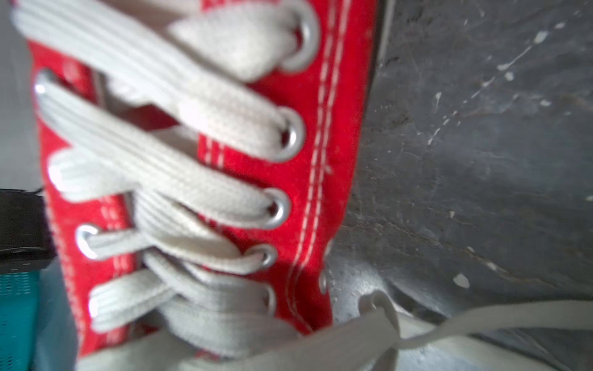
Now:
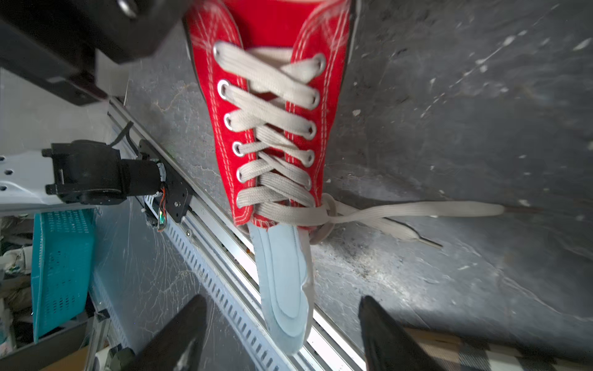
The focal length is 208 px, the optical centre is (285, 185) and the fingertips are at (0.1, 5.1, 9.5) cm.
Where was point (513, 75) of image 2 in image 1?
[555, 82]
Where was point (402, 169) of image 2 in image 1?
[409, 216]
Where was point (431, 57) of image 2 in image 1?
[434, 65]
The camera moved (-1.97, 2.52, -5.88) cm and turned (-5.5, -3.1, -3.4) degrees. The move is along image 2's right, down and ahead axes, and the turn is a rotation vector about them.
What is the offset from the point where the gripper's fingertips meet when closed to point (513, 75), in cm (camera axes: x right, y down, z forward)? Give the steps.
Match in image 1: (555, 82)
Lens distortion: small
Without the rotation = (555, 82) rotated by (5.5, 3.1, 3.4) degrees = (611, 65)
Disparity in x = 611 - 513 = 98 px
Pixels from centre = 611 - 285 = 326 px
Depth = (focal length * move right - pixels from centre * move ahead) / disparity = (208 * (-1.97) - 326 * (-5.88)) / 98 = (-409.76 - (-1916.88)) / 98 = 1507.12 / 98 = 15.4 cm
Right of the camera: about 16.9 cm
Down from the camera: about -7.6 cm
Offset = (right, down, depth) - fingertips = (16.9, -7.6, 15.4) - (0.1, 5.1, 9.5) = (16.8, -12.7, 5.9) cm
Would closing now pinch that exact spot? no
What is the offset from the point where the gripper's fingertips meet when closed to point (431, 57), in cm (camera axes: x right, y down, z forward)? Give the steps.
Match in image 1: (434, 65)
Lens distortion: small
Without the rotation = (434, 65) rotated by (5.5, 3.1, 3.4) degrees = (470, 41)
Disparity in x = 470 - 431 = 39 px
Pixels from centre = 470 - 285 = 185 px
Depth = (focal length * move right - pixels from centre * move ahead) / disparity = (208 * (-1.97) - 185 * (-5.88)) / 39 = (-409.76 - (-1087.8)) / 39 = 678.04 / 39 = 17.4 cm
Right of the camera: about 12.3 cm
Down from the camera: about -10.0 cm
Offset = (right, down, depth) - fingertips = (12.3, -10.0, 17.4) - (0.1, 5.1, 9.5) = (12.2, -15.1, 7.9) cm
Would closing now pinch that exact spot? no
